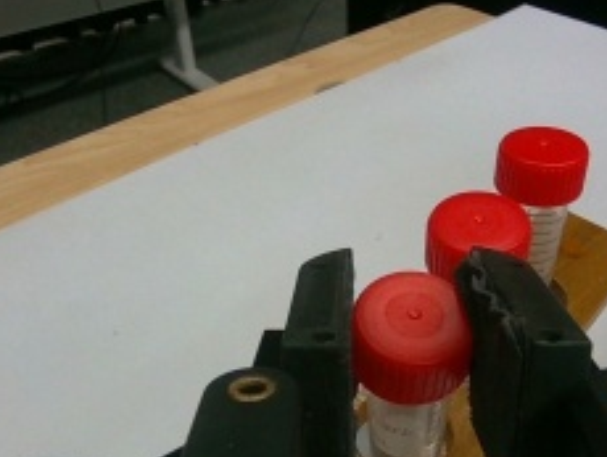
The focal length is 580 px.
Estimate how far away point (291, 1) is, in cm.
230.9
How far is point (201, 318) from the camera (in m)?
0.27
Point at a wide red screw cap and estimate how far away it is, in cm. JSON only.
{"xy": [479, 220], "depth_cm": 9.9}
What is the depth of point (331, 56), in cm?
52.8
